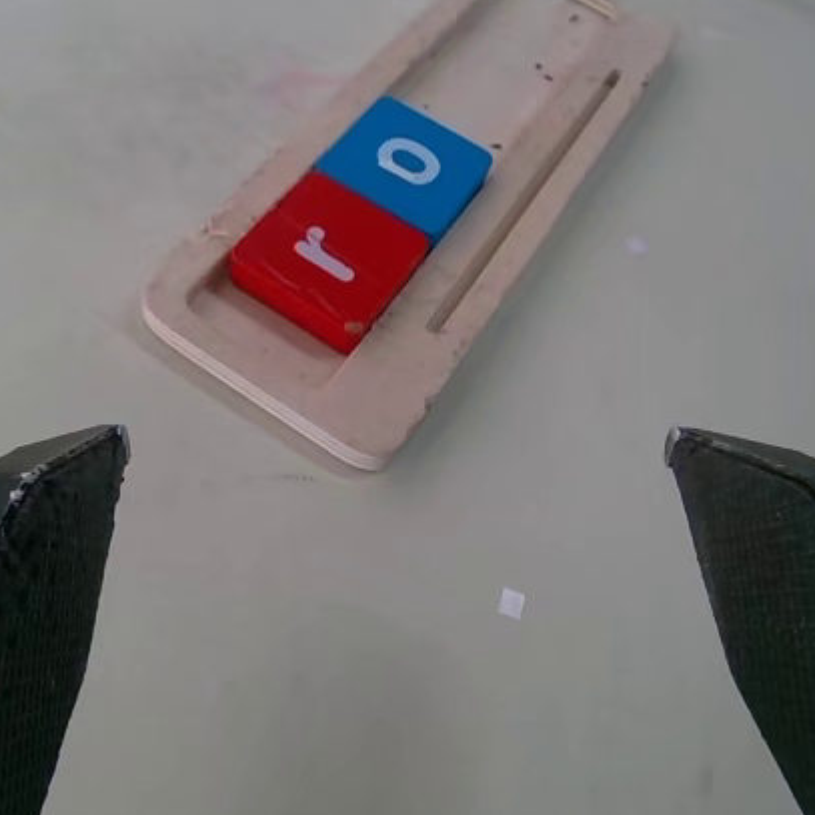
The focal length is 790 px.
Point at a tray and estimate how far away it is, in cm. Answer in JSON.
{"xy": [489, 193], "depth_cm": 18.5}
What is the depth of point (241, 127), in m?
0.191
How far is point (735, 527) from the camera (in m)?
0.086
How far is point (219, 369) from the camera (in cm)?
15.4
